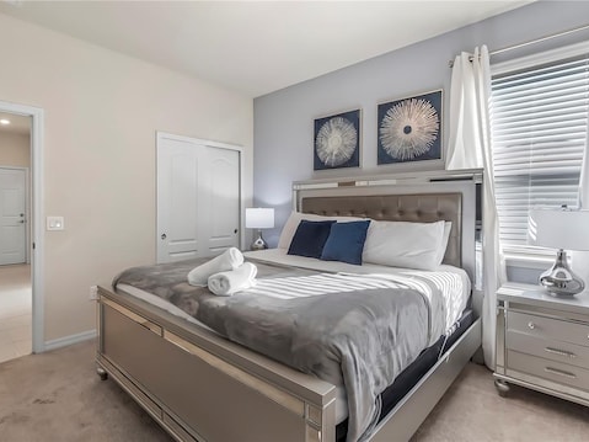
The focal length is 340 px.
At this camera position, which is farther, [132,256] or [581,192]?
[132,256]

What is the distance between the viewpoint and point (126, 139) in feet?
11.1

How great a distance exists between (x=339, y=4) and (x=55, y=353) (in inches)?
142

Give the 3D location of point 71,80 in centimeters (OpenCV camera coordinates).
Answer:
(-200, -126, 303)

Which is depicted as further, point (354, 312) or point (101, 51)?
point (101, 51)

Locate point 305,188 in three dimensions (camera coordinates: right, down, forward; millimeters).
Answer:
(124, -371, 3970)

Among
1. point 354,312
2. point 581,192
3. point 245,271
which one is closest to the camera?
point 354,312

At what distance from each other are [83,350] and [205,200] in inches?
78.9

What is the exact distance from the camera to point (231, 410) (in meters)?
1.42

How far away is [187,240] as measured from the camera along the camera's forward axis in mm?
4010

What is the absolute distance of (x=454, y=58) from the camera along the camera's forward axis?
2923 millimetres

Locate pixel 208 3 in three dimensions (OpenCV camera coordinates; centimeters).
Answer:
(-64, -161, 252)

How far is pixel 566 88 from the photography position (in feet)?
8.15

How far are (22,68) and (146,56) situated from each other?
1051mm

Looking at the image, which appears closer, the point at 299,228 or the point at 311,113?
the point at 299,228

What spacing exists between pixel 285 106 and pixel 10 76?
8.79 ft

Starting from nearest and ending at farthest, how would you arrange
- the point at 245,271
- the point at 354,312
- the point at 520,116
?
1. the point at 354,312
2. the point at 245,271
3. the point at 520,116

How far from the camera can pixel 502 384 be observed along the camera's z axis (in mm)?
2257

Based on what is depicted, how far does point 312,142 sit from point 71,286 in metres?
2.85

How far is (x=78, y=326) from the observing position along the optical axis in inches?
123

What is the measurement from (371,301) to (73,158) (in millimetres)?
2924

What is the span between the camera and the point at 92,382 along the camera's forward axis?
2360mm

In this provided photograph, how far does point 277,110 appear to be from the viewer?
435cm
